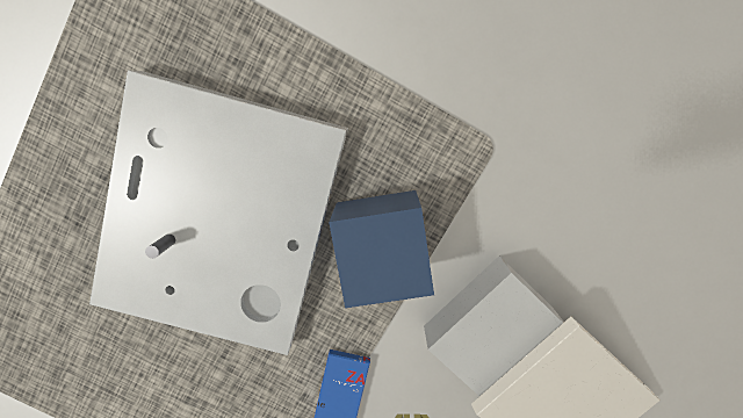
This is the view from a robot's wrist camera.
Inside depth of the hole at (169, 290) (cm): 0.9
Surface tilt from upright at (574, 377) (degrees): 71
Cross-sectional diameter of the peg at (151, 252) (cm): 0.7
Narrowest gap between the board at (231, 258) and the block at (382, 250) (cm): 0.5
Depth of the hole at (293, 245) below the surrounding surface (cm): 0.7
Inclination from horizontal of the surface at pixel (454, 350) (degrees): 0
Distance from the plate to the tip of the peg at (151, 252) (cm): 2.4
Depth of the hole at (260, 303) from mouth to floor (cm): 0.7
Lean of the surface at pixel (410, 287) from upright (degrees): 90
